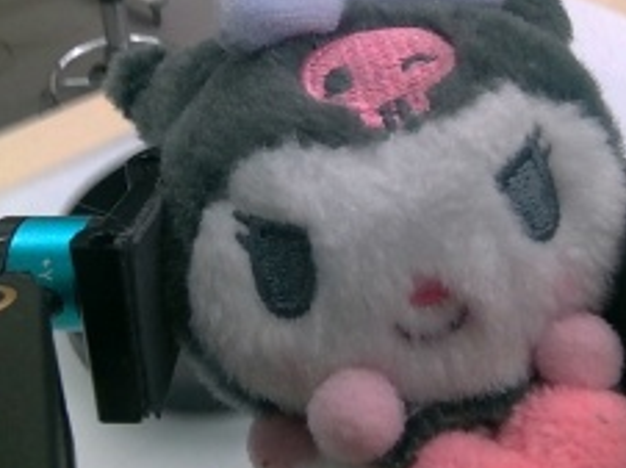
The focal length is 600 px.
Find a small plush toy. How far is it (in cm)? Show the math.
Location: (380, 128)
Edges: (167, 256), (625, 170)
Apparent span = sqrt((625 - 167)^2 + (256 - 170)^2) = 466 px
Real span: about 6.3 cm
Depth = focal length * real span / apparent span = 600 * 6.3 / 466 = 8.1 cm
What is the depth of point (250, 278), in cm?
7.7
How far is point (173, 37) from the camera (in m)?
1.647
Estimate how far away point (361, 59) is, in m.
0.081
